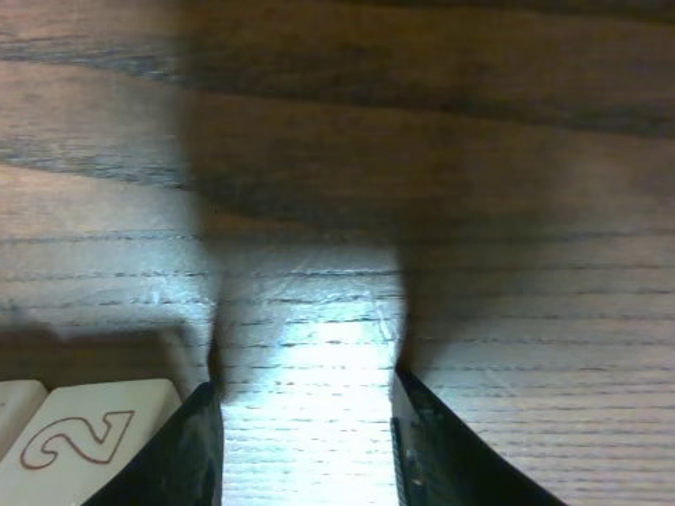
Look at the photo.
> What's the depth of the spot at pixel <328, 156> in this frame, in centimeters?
7.4 cm or so.
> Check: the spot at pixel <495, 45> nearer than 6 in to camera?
Yes.
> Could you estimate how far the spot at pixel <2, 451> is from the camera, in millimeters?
Estimated at 81 mm.
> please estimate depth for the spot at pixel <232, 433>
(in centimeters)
The camera is 10.4 cm from the spot at pixel <232, 433>.
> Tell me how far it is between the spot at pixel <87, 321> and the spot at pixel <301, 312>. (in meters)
Estimated: 0.044 m.
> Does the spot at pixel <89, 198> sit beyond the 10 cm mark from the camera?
No.
